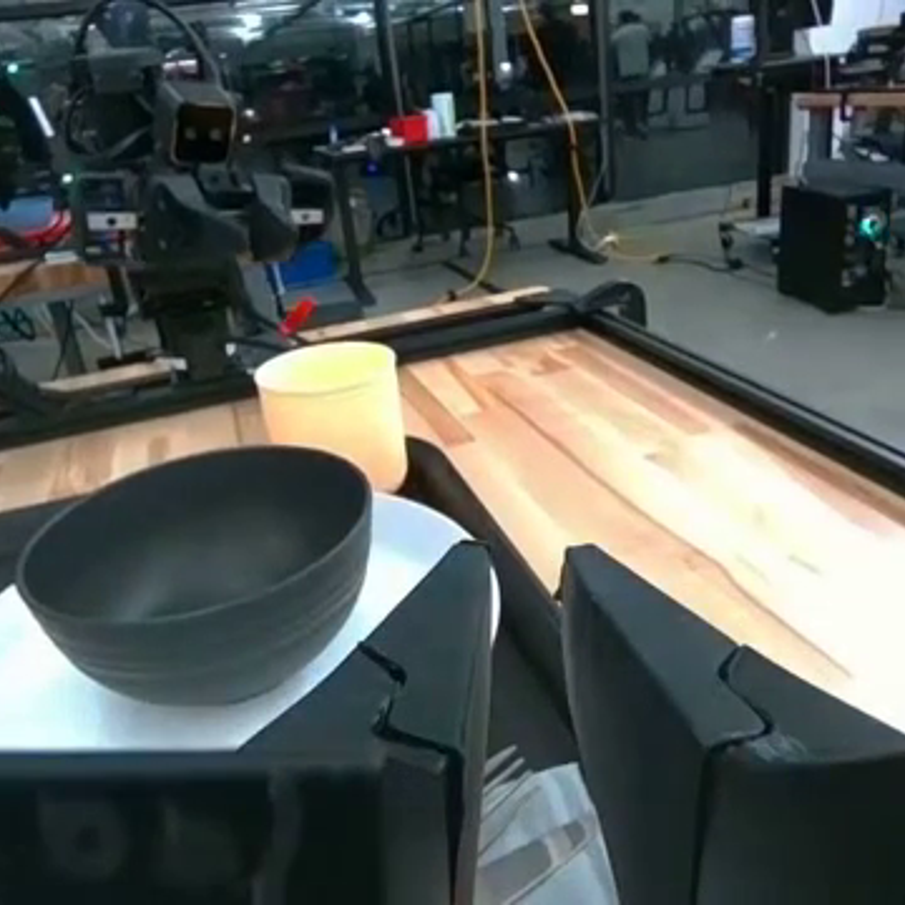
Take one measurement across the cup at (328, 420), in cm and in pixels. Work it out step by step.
Real size ~ 8.0 cm
Endpoints: (267, 427), (400, 412)
Size in pixels = sqrt((400 - 267)**2 + (427 - 412)**2) = 134 px
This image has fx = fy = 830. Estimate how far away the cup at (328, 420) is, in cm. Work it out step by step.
Distance from the camera = focal length * real size / size in pixels = 830 * 8.0 / 134 = 49.6 cm
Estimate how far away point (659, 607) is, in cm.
8.4
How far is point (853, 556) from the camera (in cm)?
42.8
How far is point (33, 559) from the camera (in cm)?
35.0
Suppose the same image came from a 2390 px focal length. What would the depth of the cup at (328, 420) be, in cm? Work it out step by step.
Distance from the camera = focal length * real size / size in pixels = 2390 * 8.0 / 134 = 142.7 cm
